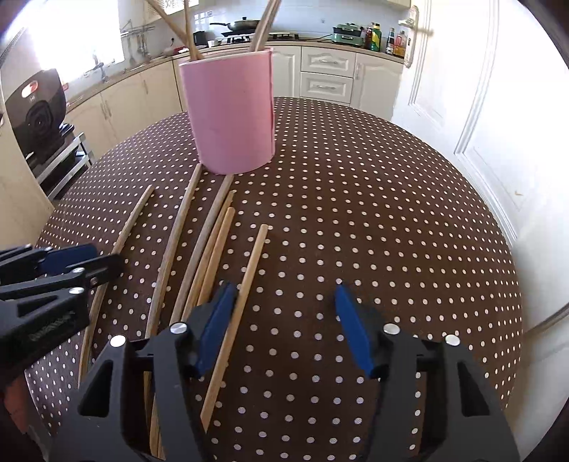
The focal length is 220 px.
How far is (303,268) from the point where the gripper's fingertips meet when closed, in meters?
0.018

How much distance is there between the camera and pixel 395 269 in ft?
0.419

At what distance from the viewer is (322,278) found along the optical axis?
0.127 metres

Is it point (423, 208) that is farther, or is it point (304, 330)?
point (423, 208)

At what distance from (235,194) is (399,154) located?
188 mm

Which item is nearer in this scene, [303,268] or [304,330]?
[304,330]

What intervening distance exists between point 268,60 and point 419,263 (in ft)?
0.604

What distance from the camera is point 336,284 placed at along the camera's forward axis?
0.403 ft

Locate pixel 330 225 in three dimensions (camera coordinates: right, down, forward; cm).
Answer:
(3.3, -0.5, 15.1)

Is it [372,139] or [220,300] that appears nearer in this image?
[220,300]

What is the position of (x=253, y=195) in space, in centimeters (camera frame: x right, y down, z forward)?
(-2.4, -2.8, 16.9)

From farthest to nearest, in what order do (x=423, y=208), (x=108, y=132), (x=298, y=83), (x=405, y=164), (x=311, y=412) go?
(x=298, y=83) → (x=108, y=132) → (x=405, y=164) → (x=423, y=208) → (x=311, y=412)

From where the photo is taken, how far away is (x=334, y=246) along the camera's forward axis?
0.139 metres

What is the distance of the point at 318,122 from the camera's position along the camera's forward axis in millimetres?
260

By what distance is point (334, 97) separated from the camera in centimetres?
138.5

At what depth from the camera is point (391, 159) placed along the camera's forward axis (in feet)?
0.685

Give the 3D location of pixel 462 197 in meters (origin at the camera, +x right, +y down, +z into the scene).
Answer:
(0.190, -0.036, 0.174)

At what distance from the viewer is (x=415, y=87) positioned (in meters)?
0.459

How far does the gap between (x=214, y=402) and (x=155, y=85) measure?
2.013 meters

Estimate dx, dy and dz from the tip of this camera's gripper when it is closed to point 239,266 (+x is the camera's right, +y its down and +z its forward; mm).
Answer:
(-28, -16, 2)

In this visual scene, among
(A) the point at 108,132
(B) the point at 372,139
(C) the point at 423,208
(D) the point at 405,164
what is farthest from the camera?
(A) the point at 108,132

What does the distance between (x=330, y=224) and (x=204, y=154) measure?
0.124 m

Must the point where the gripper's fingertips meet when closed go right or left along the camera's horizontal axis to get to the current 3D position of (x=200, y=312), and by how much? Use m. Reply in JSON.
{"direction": "left", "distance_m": 0.035}

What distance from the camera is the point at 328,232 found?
147 millimetres

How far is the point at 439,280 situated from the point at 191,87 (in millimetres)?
225

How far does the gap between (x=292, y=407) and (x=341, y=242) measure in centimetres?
10.4

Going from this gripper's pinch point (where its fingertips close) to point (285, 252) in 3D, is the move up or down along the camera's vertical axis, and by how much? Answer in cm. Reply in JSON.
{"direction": "up", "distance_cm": 2.4}
